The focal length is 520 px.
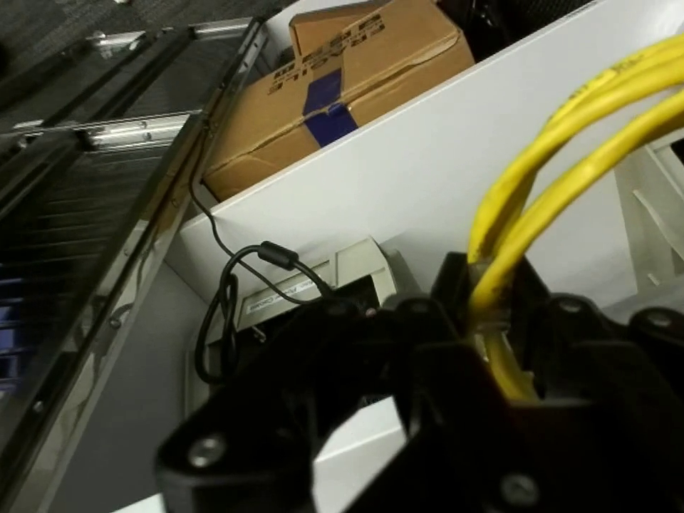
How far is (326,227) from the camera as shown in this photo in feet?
1.73

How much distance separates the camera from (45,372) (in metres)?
0.32

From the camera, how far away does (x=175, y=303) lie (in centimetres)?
52.7

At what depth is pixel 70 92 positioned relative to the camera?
0.89 m

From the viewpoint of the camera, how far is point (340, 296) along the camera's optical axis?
1.529 ft

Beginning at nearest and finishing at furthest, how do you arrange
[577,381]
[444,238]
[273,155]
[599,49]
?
1. [577,381]
2. [599,49]
3. [444,238]
4. [273,155]

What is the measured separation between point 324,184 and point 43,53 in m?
1.26

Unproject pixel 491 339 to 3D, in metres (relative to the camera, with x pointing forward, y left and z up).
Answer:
(0.152, -0.044, -0.025)

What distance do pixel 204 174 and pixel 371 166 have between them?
22.7 centimetres

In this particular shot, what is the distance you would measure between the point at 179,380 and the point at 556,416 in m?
0.44

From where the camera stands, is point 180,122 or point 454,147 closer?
point 454,147

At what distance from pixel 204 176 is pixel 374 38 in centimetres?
28.0

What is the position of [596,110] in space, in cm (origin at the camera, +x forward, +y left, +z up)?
(12.2, -6.1, 3.5)

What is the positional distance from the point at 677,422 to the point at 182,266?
1.700 feet

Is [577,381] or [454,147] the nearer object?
[577,381]

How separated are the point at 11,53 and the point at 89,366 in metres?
1.40

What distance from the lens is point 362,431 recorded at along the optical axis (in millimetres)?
220

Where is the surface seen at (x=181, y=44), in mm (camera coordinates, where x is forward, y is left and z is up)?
(1124, 332, 442)

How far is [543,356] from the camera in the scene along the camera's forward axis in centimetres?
13.0

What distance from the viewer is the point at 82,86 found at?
0.92m

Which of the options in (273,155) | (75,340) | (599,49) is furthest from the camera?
(273,155)

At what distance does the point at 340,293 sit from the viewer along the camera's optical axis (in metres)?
0.47

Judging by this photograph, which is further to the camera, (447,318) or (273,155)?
(273,155)
